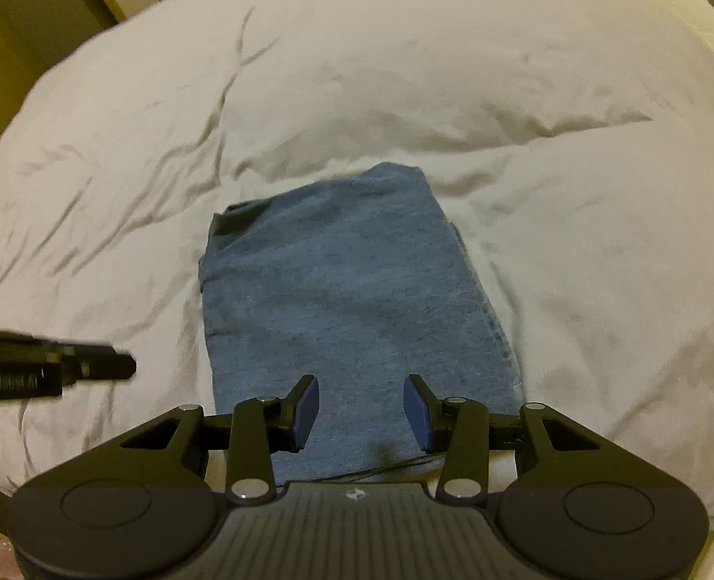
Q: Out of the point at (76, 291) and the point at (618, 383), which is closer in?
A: point at (618, 383)
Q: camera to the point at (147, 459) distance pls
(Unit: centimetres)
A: 6.0
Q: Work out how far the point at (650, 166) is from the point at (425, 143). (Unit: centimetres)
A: 24.7
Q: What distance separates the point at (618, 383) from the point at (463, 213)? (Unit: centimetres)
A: 20.3
